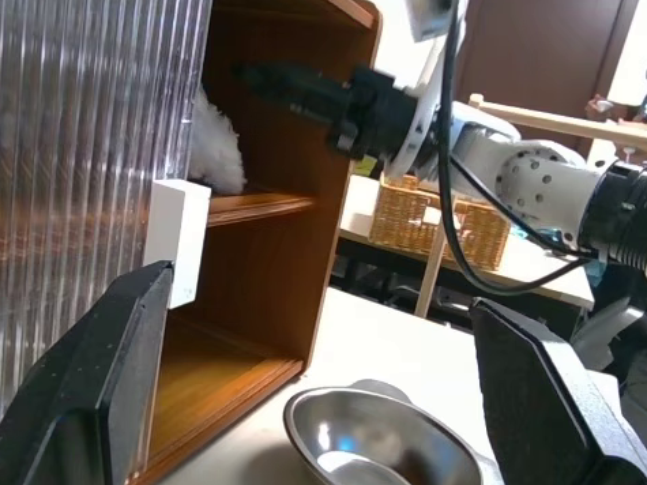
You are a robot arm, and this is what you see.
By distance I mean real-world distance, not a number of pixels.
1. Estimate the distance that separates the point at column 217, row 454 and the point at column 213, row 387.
About 6.1 centimetres.
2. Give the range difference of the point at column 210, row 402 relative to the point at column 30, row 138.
21.9 centimetres more distance.
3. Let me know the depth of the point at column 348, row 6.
The camera is 34.8 centimetres from the point at column 348, row 6.
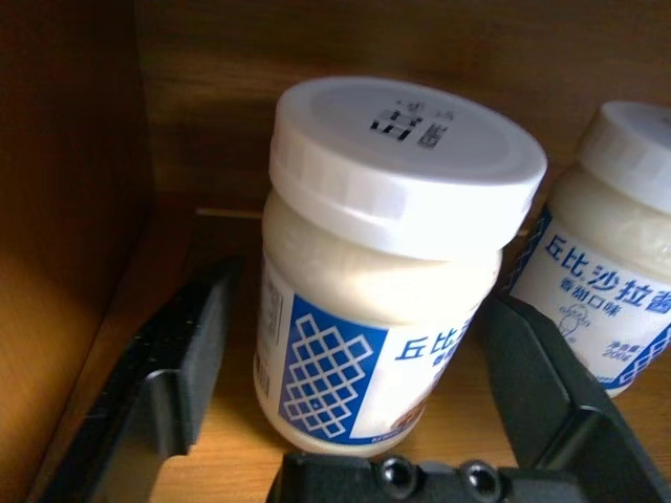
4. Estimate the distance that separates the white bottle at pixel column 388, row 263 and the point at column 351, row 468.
About 3.5 centimetres.
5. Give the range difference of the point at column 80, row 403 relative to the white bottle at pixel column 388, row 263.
4.4 centimetres more distance.
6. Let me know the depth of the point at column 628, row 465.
The camera is 6.7 centimetres from the point at column 628, row 465.
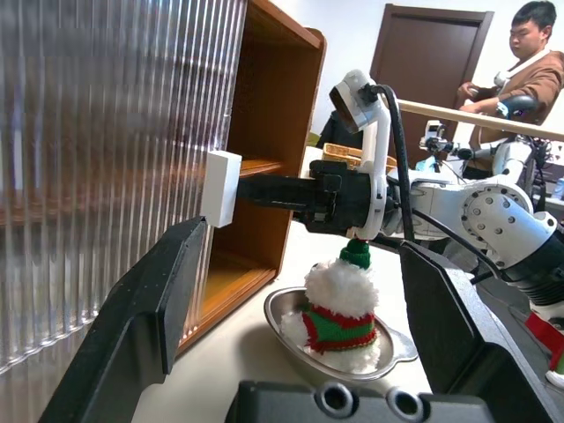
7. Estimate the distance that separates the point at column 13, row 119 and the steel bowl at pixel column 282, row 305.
About 30.8 centimetres.
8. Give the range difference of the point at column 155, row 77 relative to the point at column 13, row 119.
5.3 centimetres more distance.
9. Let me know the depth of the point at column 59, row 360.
The camera is 19.2 centimetres from the point at column 59, row 360.
